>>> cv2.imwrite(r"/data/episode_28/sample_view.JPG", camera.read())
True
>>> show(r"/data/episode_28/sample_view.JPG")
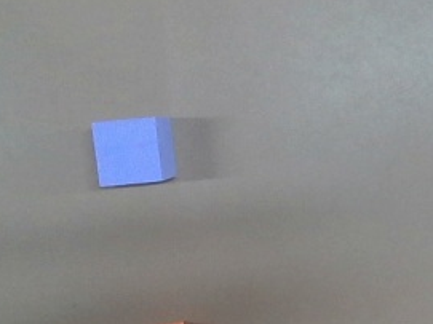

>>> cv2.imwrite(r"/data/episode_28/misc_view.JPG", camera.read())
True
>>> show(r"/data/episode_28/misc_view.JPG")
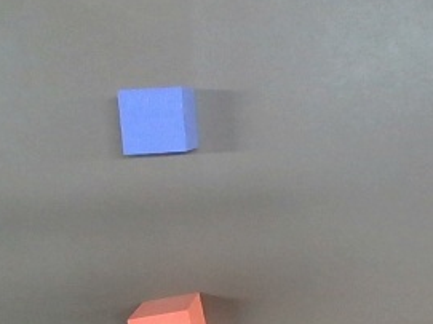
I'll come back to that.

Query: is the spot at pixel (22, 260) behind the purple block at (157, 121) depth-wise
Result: Yep.
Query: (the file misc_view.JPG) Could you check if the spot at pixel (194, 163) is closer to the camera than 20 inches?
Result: Nope.
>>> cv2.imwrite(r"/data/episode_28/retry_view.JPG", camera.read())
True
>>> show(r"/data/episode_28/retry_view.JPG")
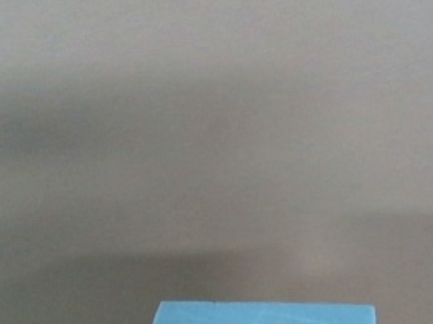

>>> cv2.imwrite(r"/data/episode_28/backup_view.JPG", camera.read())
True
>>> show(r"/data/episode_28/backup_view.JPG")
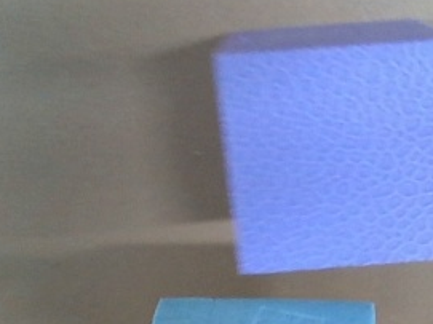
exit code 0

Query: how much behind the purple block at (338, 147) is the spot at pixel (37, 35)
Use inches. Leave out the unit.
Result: 2.3
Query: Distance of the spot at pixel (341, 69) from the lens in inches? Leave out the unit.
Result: 5.8
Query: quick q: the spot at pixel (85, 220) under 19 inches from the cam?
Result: Yep.
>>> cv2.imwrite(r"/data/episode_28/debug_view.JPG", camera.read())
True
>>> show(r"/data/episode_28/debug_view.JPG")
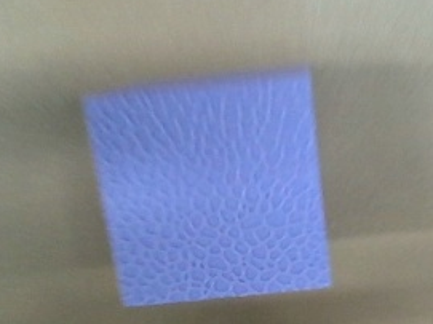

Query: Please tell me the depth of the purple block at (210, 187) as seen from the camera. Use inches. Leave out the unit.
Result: 6.4
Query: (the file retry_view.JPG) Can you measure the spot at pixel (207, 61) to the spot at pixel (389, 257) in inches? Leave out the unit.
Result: 4.5
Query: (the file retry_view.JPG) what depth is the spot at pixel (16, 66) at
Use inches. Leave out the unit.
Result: 10.4
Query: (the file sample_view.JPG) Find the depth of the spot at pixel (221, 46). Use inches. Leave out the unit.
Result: 24.6
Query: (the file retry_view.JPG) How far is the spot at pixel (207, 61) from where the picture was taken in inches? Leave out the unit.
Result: 9.9
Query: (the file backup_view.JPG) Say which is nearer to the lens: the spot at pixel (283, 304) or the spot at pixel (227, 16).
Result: spot at pixel (283, 304)
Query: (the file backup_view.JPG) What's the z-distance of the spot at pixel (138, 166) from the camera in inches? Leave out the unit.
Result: 8.7
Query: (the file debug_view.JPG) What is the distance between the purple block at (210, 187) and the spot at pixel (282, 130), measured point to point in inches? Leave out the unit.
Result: 1.0
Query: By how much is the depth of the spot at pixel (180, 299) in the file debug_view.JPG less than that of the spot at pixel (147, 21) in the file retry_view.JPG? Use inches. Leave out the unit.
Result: 3.1
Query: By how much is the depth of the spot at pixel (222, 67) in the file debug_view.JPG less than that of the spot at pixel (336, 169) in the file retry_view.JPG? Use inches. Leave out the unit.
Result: 1.6
